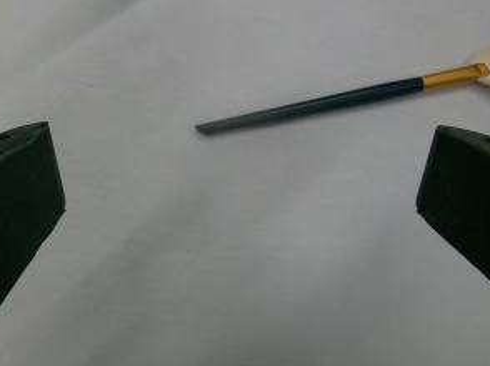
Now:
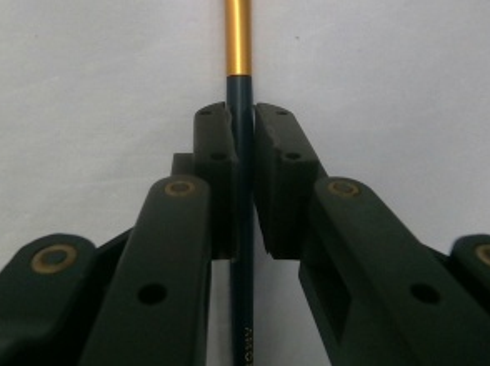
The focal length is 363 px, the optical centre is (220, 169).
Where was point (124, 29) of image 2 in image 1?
[324, 3]
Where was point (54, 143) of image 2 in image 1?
[269, 46]
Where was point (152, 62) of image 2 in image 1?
[336, 23]
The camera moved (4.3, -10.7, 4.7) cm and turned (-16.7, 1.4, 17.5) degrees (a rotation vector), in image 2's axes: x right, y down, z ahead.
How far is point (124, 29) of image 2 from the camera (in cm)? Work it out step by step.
Same point in image 1: (324, 3)
Lens distortion: small
Without the rotation = (324, 3) rotated by (16.7, -1.4, -17.5) degrees = (252, -177)
Disparity in y = -177 - 29 = -206 px
Pixels from centre = -177 - 169 = -346 px
Depth = (focal length * move down - pixels from centre * move ahead) / disparity = (363 * (-10.7) - (-346) * 4.7) / (-206) = (-3884.1 - (-1626.2)) / (-206) = -2257.9 / (-206) = 11.0 cm
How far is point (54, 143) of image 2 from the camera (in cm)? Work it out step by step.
Same point in image 1: (269, 46)
Lens distortion: small
Without the rotation = (269, 46) rotated by (16.7, -1.4, -17.5) degrees = (204, -97)
Disparity in y = -97 - 143 = -240 px
Pixels from centre = -97 - 169 = -266 px
Depth = (focal length * move down - pixels from centre * move ahead) / disparity = (363 * (-10.7) - (-266) * 4.7) / (-240) = (-3884.1 - (-1250.2)) / (-240) = -2633.9 / (-240) = 11.0 cm
